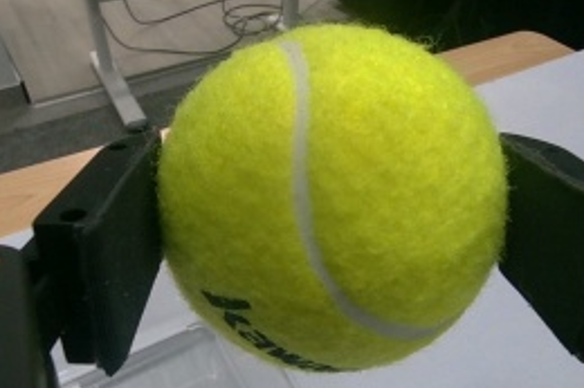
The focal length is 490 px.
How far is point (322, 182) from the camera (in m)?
0.080
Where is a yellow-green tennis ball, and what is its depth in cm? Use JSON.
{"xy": [333, 198], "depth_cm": 8.0}
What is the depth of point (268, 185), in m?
0.082
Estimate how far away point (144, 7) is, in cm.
226.6
